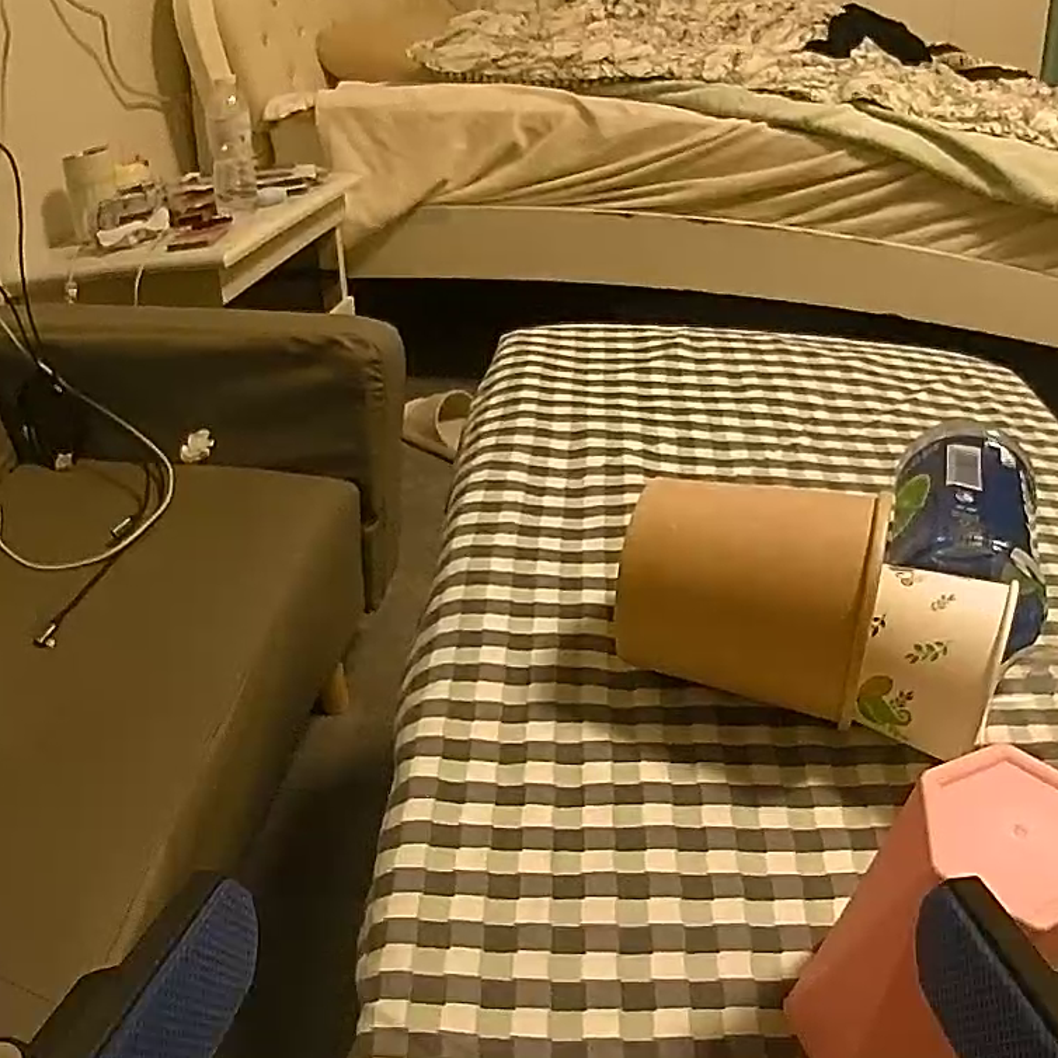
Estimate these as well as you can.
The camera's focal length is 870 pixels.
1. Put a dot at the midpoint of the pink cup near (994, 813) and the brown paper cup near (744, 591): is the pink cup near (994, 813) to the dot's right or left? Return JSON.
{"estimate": "right"}
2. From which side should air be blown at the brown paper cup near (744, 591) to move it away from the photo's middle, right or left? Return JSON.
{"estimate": "left"}
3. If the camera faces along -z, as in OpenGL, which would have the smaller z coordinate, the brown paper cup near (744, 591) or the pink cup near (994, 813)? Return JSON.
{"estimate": "the brown paper cup"}
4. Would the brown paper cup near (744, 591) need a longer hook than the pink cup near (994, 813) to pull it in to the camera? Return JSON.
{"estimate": "yes"}
